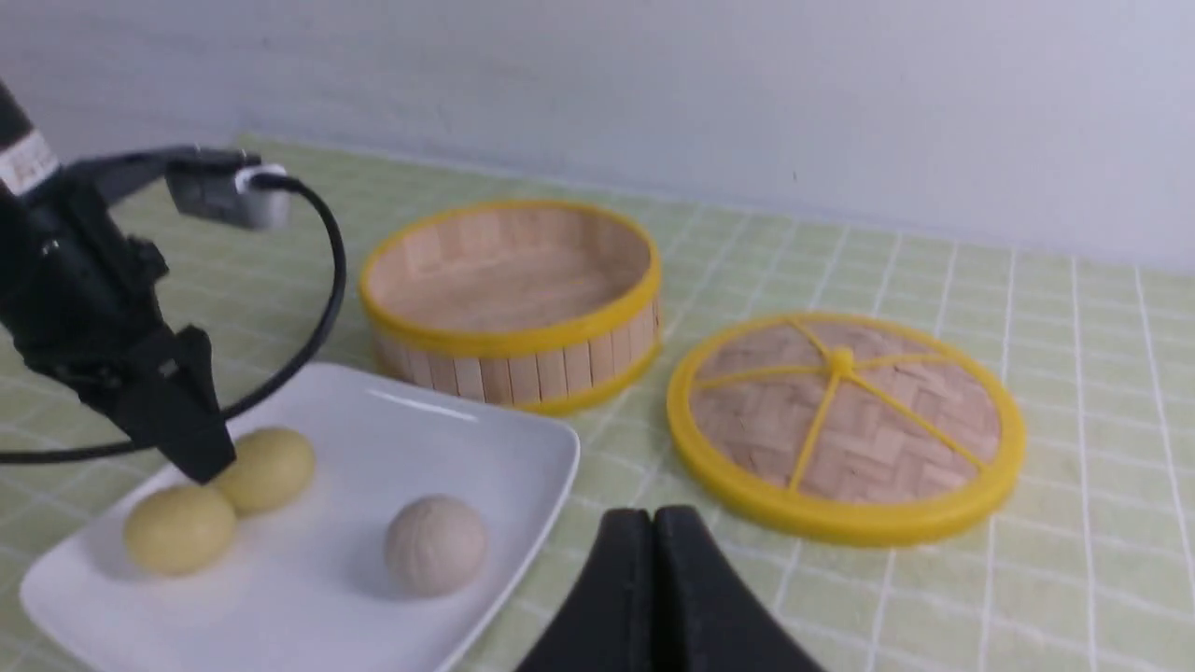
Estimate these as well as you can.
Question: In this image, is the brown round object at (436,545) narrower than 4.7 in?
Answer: Yes

